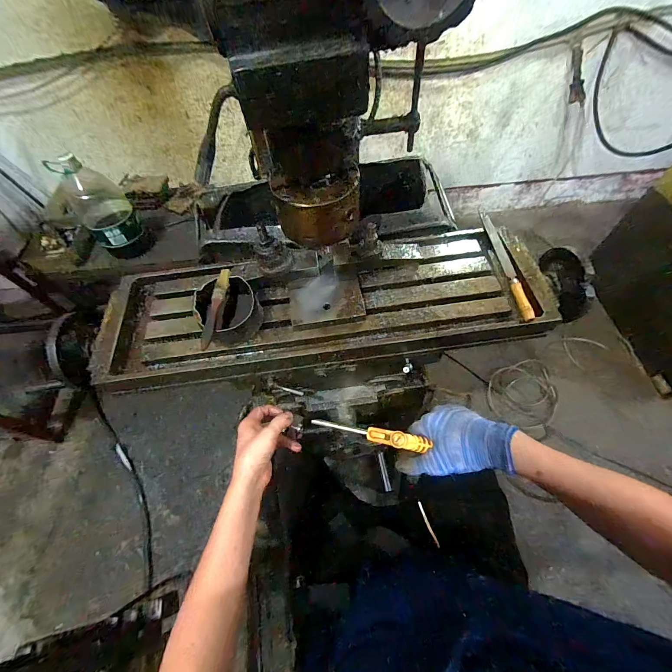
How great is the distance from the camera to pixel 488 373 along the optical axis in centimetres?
140.3

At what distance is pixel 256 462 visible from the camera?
40.6cm

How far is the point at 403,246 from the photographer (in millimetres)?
581

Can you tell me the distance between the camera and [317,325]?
0.55 metres

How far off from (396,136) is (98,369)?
1.65 metres

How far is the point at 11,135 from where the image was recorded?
140.0 centimetres

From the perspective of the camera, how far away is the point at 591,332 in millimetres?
1392

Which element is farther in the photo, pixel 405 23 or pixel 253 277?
pixel 253 277

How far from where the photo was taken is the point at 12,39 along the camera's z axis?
117.2 cm

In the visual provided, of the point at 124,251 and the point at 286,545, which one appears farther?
the point at 124,251

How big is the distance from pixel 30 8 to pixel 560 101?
2.09 metres

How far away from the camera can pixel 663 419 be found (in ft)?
4.48

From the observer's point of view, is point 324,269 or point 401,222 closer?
point 324,269

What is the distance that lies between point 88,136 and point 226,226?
1.31 metres

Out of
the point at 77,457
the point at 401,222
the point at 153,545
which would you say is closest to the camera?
the point at 401,222

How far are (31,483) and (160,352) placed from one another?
1.34m

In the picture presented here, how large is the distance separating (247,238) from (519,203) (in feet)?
6.27

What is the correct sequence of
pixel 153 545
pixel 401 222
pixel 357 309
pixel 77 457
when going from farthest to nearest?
pixel 77 457 > pixel 153 545 > pixel 401 222 > pixel 357 309

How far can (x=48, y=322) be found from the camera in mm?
1615

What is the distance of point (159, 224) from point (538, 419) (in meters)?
1.79

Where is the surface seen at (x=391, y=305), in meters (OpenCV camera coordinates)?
(0.100, -0.054, 0.571)

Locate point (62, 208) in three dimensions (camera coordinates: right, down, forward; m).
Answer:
(-1.192, -0.554, 1.376)

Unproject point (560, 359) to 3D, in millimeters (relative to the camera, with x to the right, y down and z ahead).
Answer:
(1023, 108, 1439)
